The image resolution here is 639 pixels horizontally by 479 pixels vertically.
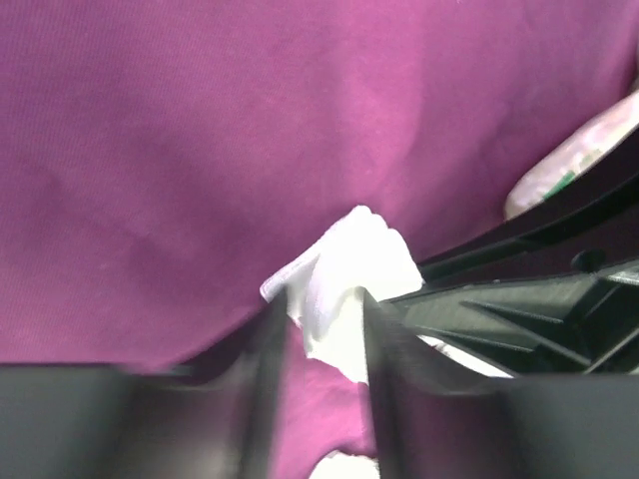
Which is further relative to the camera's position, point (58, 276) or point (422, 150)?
point (422, 150)

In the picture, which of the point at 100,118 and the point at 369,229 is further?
the point at 369,229

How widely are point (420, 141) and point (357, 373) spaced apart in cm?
9.7

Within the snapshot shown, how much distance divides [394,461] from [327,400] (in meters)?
0.131

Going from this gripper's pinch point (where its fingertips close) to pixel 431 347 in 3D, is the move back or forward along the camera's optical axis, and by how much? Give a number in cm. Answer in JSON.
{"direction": "back", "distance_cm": 5.9}

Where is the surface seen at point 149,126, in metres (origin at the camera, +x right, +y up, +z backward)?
(-0.048, 0.032, -0.105)

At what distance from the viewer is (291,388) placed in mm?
179

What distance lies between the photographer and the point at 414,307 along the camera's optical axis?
158 mm

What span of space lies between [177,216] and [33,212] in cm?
3.6

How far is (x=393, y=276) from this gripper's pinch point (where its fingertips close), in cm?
2.8

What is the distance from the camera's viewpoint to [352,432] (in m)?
0.219

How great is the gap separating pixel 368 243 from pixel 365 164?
0.029 m

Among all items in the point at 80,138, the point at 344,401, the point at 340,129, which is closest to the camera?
the point at 80,138

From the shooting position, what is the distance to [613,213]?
0.123 meters

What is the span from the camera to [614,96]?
0.628 ft

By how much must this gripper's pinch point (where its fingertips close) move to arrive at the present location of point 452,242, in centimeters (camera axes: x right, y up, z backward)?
(6.1, 2.0, -3.6)

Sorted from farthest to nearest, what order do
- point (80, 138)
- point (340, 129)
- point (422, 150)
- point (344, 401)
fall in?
point (344, 401) > point (422, 150) > point (340, 129) > point (80, 138)

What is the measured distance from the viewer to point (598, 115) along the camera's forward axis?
18.8 centimetres

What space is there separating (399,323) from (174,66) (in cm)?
9.1

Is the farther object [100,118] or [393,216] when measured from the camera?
[393,216]

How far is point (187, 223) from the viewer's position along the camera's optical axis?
0.122 metres

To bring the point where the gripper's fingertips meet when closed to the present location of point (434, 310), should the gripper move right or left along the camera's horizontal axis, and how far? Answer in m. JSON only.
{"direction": "right", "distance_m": 0.045}

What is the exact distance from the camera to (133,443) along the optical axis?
36 mm

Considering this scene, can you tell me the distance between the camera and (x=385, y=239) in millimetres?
148

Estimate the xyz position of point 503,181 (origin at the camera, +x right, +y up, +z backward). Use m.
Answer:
(0.083, 0.029, -0.182)

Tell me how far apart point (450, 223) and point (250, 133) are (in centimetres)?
10.3

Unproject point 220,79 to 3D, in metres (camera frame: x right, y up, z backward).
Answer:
(-0.030, 0.046, -0.108)
